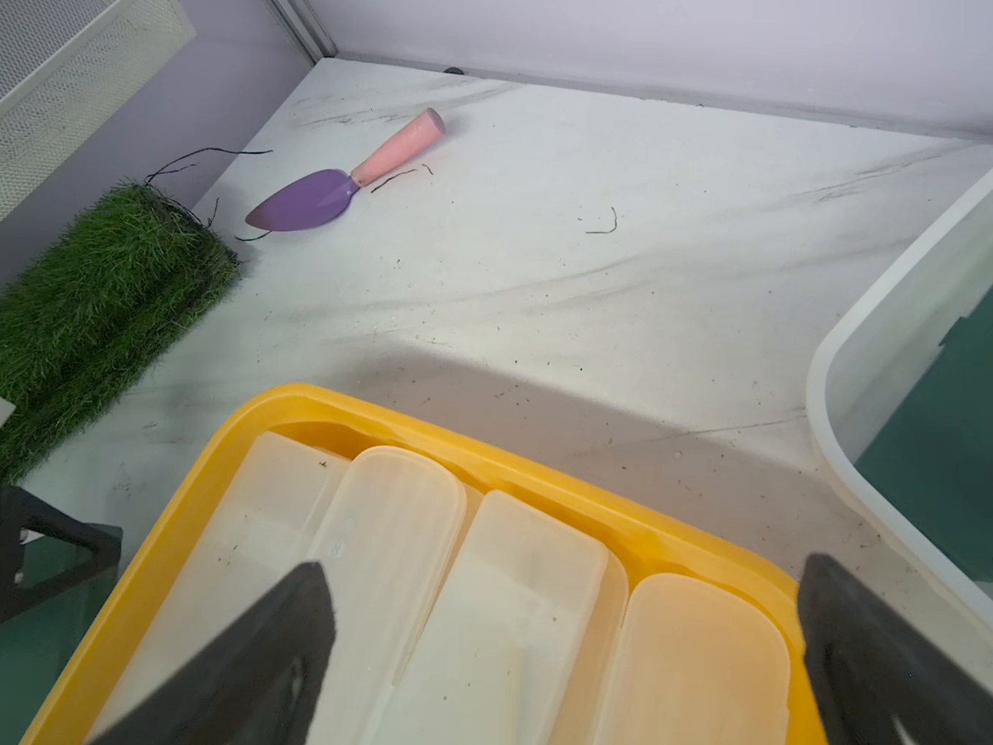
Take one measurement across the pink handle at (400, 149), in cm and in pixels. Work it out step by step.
Real size ~ 10.3 cm
Endpoints: (358, 184), (440, 117)
Size in the image = sqrt((440 - 358)**2 + (184 - 117)**2) = 106 px
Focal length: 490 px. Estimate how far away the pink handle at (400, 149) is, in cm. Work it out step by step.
Depth = focal length * real size / size in the image = 490 * 10.3 / 106 = 47.6 cm
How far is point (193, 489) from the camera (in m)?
0.284
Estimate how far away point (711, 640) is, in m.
0.224
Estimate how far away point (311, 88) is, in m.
0.598
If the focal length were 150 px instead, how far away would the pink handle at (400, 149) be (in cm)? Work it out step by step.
Depth = focal length * real size / size in the image = 150 * 10.3 / 106 = 14.6 cm
